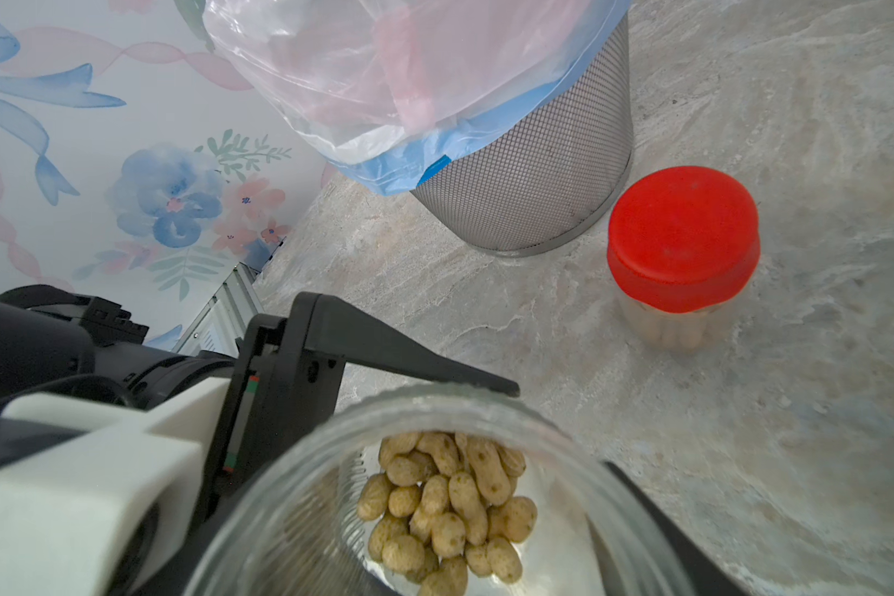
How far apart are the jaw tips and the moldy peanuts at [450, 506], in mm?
5mm.
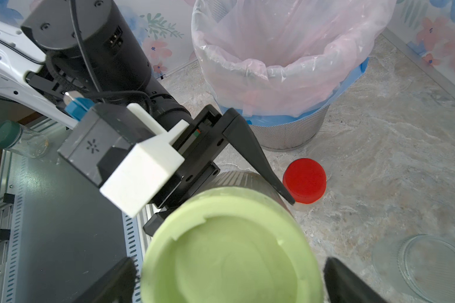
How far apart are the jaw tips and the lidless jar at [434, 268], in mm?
322mm.
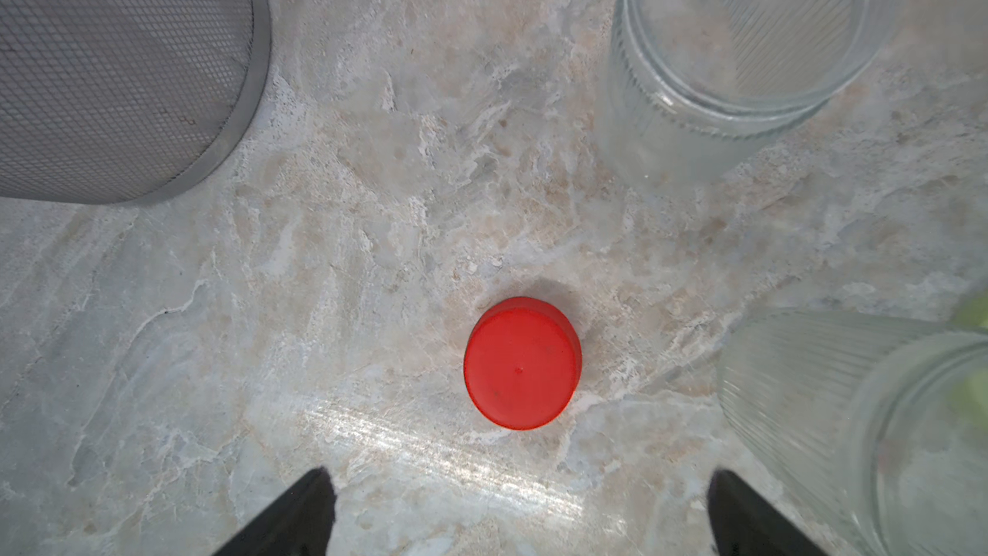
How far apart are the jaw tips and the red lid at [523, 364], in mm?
128mm.
